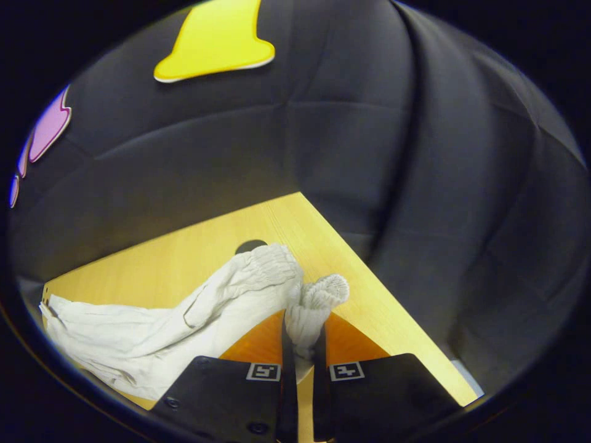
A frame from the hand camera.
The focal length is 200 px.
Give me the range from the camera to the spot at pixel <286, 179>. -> 15.5 in
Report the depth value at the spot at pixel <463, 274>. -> 14.1 in
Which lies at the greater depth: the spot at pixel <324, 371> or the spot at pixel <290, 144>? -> The spot at pixel <290, 144>
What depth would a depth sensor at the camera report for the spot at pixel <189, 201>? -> 13.1 in
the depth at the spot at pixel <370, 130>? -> 13.2 in
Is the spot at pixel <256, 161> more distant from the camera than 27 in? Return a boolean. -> False
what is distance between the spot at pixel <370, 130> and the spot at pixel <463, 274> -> 18.3 in
